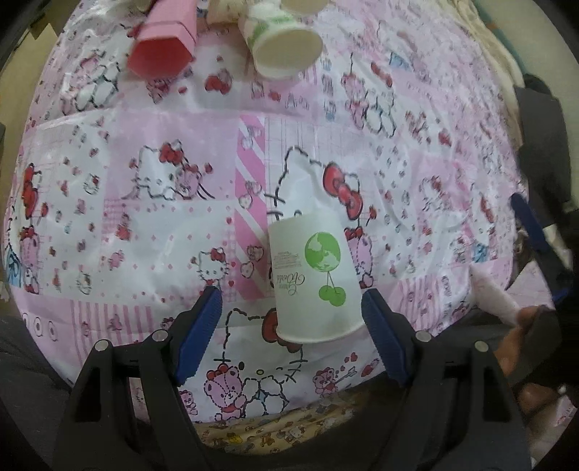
From this photo, how wide is the white paper cup at column 316, row 287?
(A) 10.0 cm (B) 18.2 cm (C) 5.5 cm (D) 33.0 cm
Answer: C
Which has more distance from the camera: the white paper cup at column 316, row 287 or the pink Hello Kitty bedspread at column 147, row 193?
(A) the white paper cup (B) the pink Hello Kitty bedspread
Answer: B
The pink Hello Kitty bedspread at column 147, row 193 is how far from the white paper cup at column 316, row 287?
(A) 14.9 cm (B) 31.2 cm (C) 7.1 cm
Answer: A
